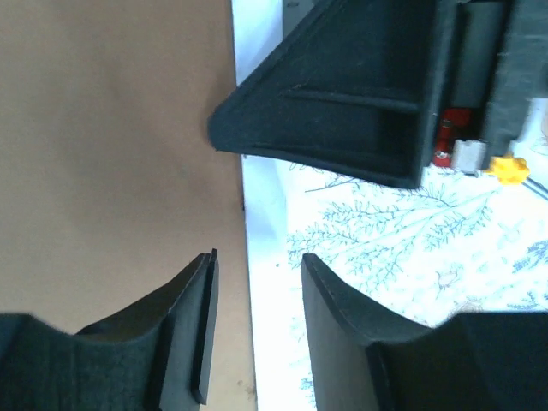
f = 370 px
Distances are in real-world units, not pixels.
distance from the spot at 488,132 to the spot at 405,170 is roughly 2.4 cm
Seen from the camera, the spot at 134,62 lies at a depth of 17.1 cm.
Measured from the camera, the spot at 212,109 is 18.5 cm away.
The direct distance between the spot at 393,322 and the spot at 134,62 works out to 16.0 cm.
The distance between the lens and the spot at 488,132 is 10.1 cm.
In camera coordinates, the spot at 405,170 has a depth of 11.5 cm.
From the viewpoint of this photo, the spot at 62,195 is 19.2 cm away.
